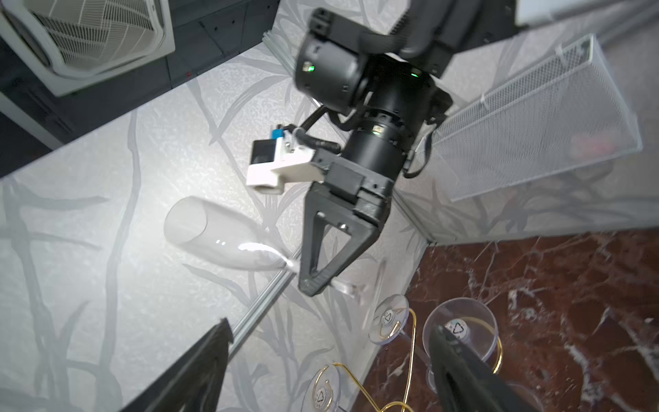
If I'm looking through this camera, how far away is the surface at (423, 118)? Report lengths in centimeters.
20.1 centimeters
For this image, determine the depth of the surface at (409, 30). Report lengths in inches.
6.6 inches
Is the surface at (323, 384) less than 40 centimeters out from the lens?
yep
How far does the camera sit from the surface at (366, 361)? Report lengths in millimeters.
749 millimeters
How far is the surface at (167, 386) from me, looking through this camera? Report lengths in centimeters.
6.3 centimeters
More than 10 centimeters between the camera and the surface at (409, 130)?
yep
